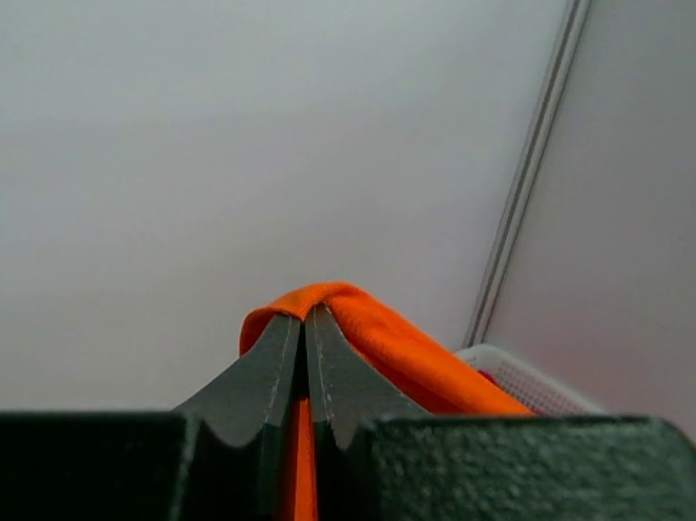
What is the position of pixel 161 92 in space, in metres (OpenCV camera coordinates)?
(-0.163, -0.147, 0.477)

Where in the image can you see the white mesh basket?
(534,382)

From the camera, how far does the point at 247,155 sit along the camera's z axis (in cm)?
57.2

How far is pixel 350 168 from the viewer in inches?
27.24

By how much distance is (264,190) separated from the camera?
609mm

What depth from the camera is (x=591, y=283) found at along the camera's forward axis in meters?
0.976

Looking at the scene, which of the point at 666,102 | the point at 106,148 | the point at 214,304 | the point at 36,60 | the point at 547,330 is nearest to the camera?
the point at 36,60

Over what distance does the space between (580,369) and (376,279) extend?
0.447m

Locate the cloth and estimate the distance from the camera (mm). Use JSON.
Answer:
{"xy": [378, 342], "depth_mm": 178}

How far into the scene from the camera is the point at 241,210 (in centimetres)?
59.7

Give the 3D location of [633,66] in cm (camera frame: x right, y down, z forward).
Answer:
(42.6, -29.0, 86.0)

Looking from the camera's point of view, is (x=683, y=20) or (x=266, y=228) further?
(x=683, y=20)

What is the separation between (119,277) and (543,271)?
761 mm

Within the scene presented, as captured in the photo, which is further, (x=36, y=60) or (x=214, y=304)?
(x=214, y=304)

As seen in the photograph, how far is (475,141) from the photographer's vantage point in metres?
0.861

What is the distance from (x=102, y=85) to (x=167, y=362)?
0.308 meters

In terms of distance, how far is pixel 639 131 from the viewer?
87.3cm

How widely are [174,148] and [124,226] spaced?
85 mm

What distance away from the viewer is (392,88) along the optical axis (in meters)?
0.683
